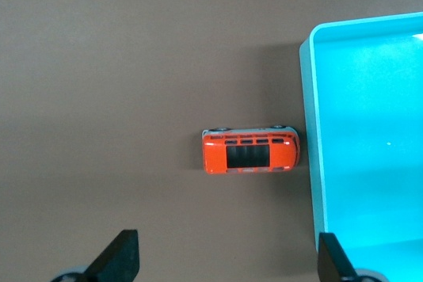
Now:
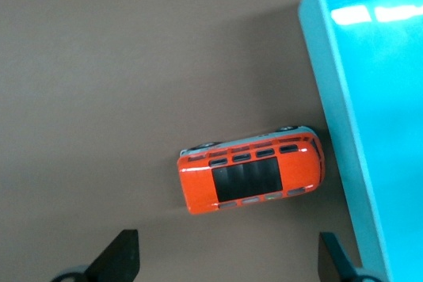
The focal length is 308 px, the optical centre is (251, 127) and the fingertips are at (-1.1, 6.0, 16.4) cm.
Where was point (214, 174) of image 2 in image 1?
[227, 150]
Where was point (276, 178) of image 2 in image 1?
[267, 158]
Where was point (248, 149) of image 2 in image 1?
[251, 136]
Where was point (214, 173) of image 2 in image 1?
[227, 149]
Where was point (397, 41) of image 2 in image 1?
[362, 80]
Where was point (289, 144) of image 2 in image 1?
[278, 138]
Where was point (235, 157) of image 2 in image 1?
[242, 141]
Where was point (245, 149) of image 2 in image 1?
[249, 136]
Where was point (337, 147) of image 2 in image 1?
[309, 145]
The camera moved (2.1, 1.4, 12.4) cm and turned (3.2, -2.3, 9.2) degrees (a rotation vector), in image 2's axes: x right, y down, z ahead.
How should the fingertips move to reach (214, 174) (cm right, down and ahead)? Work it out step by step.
In image 1: (227, 150)
Lens distortion: small
Corrected for the turn = (227, 150) rotated by (-3.2, 2.3, -9.2) degrees = (245, 170)
Shift in x = 245 - 214 = 31 px
Pixels from centre = 245 - 251 = -6 px
Depth = (focal length * move right - pixels from centre * move ahead) / shift = (308 * 2.1 - (-6) * 12.4) / 31 = (646.8 - (-74.4)) / 31 = 721.2 / 31 = 23.3 cm
Right of the camera = (x - centre x) * depth / focal length = (214 - 251) * 23.3 / 308 = -2.8 cm
Down from the camera = (y - centre y) * depth / focal length = (174 - 127) * 23.3 / 308 = 3.6 cm
Offset = (right, down, depth) - fingertips = (-2.8, 3.6, 23.3) - (-1.1, 6.0, 16.4) = (-1.7, -2.4, 6.9) cm
Between the fingers? no
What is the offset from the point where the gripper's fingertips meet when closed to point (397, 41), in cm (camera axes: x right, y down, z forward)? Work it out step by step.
In image 1: (362, 80)
Lens distortion: small
Corrected for the turn = (362, 80) rotated by (-3.2, 2.3, -9.2) degrees = (367, 79)
Shift in y = 79 - 41 = 38 px
Pixels from centre = 79 - 127 = -48 px
Depth = (focal length * move down - pixels from centre * move ahead) / shift = (308 * 1.4 - (-48) * 12.4) / 38 = (431.2 - (-595.2)) / 38 = 1026.4 / 38 = 27.0 cm
Right of the camera ≈ 13.0 cm
Down from the camera ≈ -7.6 cm
Offset = (right, down, depth) - fingertips = (13.0, -7.6, 27.0) - (-1.1, 6.0, 16.4) = (14.1, -13.6, 10.6) cm
Between the fingers? no
